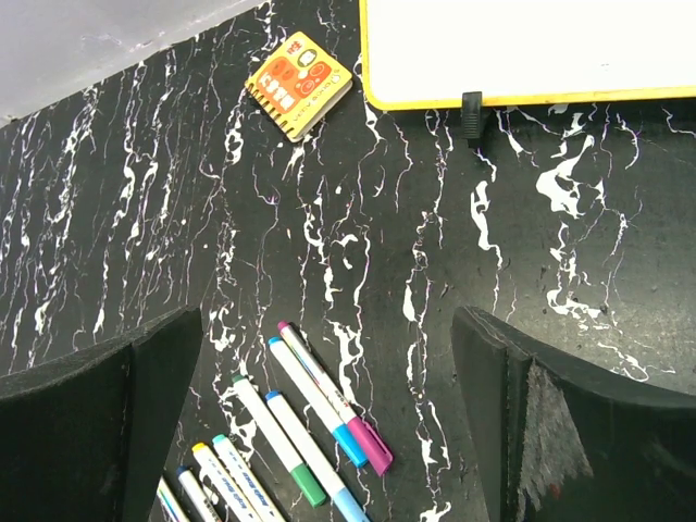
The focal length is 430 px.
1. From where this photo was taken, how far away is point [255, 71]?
462 mm
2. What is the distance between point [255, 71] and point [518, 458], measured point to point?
468 mm
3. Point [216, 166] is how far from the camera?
454 mm
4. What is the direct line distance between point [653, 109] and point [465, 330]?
244 mm
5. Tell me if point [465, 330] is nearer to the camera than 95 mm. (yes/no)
no
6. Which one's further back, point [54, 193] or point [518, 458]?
point [54, 193]
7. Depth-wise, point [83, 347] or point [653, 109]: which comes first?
point [653, 109]
